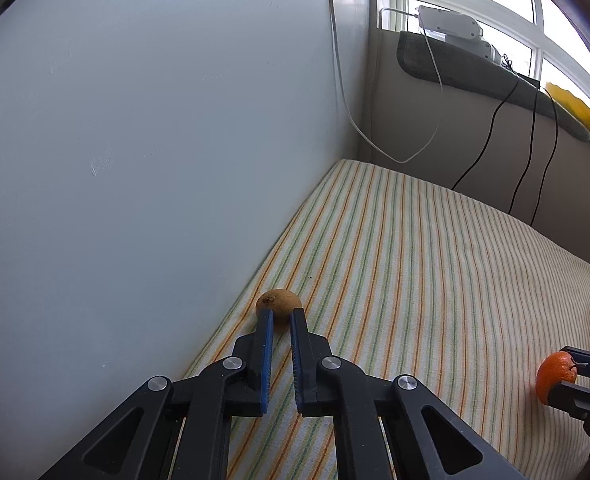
Operator: In this picture, how far from the camera is the spot at (118,105), in centimetres? No need to be exact. Just the number.
Robot: 5
Operator: Measure the straight-line distance from the spot at (407,109) to the spot at (299,374). In centimetres, please. No need to be exact. Just the number.
Robot: 42
Operator: From where the camera sits, does the spot at (343,428) lie nearer than the spot at (151,325)? True or false?
Robot: true
